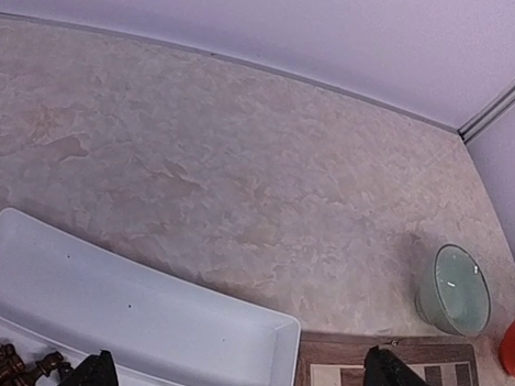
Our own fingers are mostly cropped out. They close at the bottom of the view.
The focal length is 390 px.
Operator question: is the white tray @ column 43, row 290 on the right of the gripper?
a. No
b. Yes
a.
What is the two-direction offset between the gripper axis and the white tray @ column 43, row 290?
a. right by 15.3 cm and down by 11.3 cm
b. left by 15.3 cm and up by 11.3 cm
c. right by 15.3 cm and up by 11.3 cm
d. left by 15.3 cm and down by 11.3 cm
d.
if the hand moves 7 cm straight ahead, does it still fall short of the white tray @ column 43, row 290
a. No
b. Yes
b.
